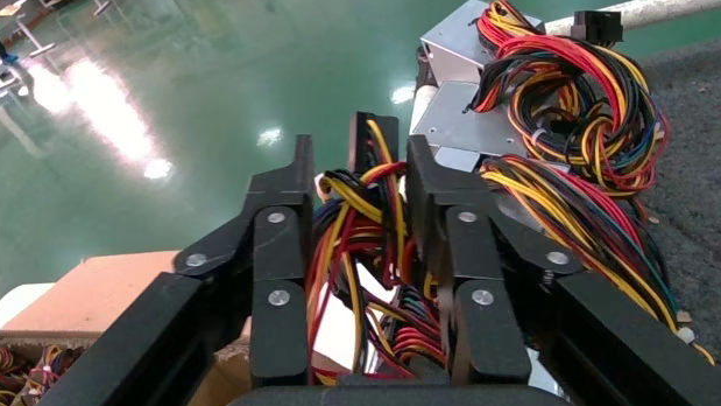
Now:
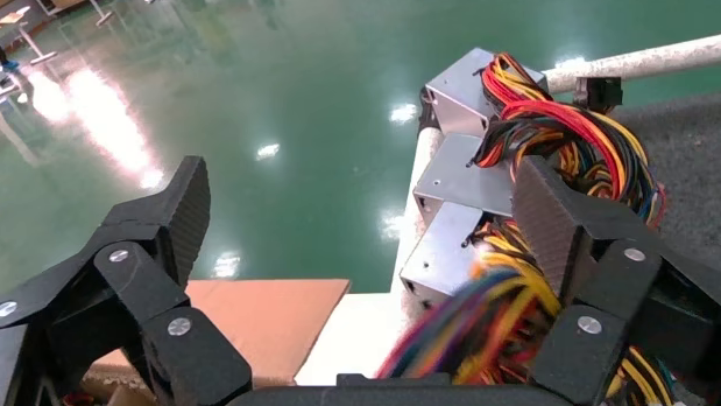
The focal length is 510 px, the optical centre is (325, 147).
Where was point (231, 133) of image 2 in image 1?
[232, 117]
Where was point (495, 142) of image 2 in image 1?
[491, 85]
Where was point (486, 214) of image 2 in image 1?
[483, 156]
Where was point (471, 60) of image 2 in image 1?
[466, 10]
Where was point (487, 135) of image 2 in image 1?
[483, 79]
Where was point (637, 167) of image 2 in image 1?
[638, 95]
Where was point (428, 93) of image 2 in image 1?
[423, 49]
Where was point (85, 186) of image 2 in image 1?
[88, 175]
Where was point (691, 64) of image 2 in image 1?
[694, 9]
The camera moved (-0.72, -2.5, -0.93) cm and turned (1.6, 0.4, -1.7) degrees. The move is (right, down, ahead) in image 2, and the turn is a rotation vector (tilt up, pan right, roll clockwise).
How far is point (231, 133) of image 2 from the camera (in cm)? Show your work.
Same point in image 1: (232, 117)
Lens distortion: small
With the camera's turn undone = (232, 117) rotated by (-1.6, -0.4, 1.7) degrees = (229, 128)
Parallax in y = 128 - 133 = -5 px, too small to triangulate
Depth by eye ≈ 289.3 cm
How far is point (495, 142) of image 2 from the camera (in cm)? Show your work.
Same point in image 1: (491, 85)
Lens distortion: small
With the camera's turn undone = (491, 85) rotated by (-1.6, -0.4, 1.7) degrees = (488, 104)
Parallax in y = 104 - 142 = -38 px
Pixels from centre = 104 - 147 = -43 px
Depth = (focal length × move down - pixels from centre × move ahead) / parallax = (510 × (-2.5) - (-43) × (-0.93)) / (-38) = (-1275 - 39.99) / (-38) = -1314.99 / (-38) = 34.6 cm
